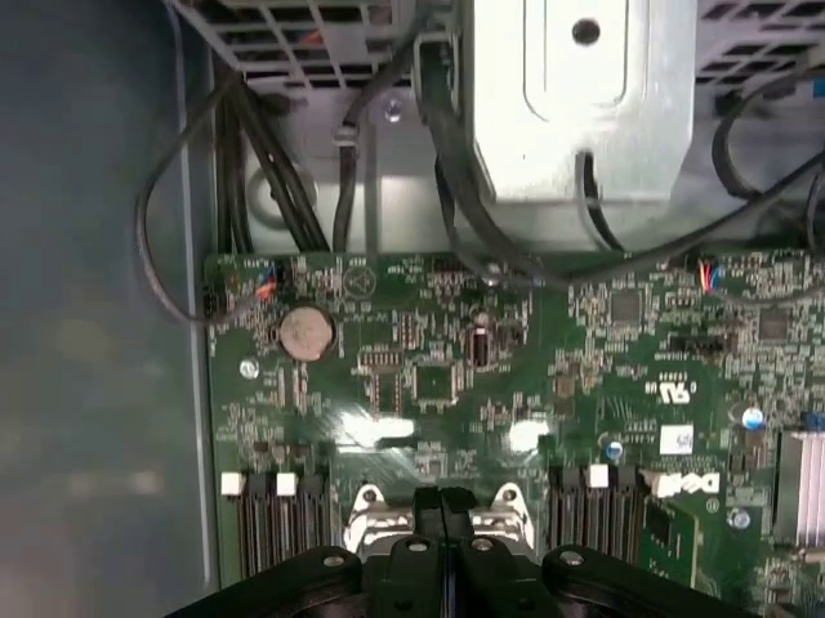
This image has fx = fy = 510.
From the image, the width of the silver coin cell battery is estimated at 2.1 cm.
